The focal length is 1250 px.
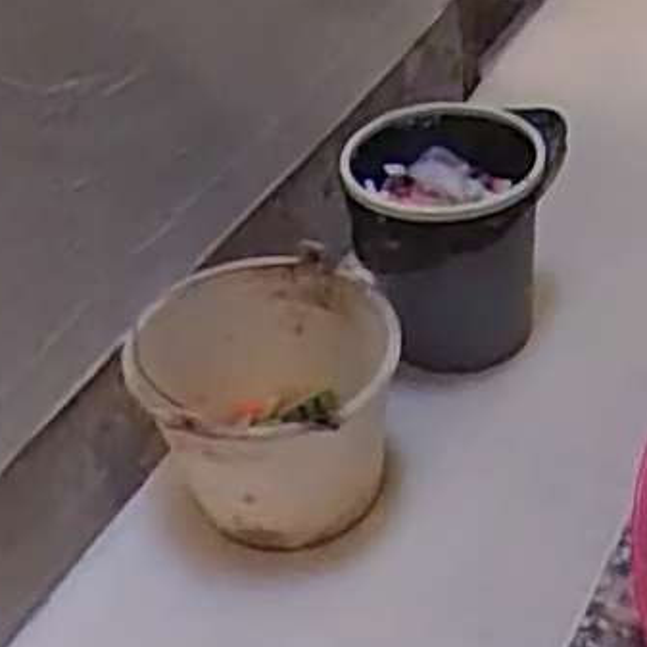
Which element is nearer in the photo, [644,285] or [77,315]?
[77,315]

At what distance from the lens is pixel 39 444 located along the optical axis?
145.1cm

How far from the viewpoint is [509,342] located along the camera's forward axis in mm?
1650

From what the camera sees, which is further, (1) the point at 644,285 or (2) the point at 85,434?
(1) the point at 644,285

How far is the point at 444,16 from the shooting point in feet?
6.25

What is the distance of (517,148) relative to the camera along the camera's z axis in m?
1.57

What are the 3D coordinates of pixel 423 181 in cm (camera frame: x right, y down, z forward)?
(12.9, -18.4, 160.3)

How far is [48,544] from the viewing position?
1.52 meters

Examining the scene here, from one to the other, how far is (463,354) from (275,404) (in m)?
0.26

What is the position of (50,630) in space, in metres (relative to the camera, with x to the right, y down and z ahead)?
(-0.319, 0.360, 1.497)

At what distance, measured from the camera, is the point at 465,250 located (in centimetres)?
154.5

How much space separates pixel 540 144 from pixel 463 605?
55.9 cm

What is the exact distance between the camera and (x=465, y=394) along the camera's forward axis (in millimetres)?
1661

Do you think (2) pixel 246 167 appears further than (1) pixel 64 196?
Yes

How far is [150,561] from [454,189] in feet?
1.97

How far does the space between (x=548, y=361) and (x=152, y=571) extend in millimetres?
583

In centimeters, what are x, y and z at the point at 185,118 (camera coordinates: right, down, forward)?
(-17.8, -26.6, 162.1)

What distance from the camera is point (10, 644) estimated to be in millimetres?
1490

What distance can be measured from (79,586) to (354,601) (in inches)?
13.25

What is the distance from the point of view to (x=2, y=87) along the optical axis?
1.29 meters

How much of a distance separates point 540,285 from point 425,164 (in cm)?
28.3
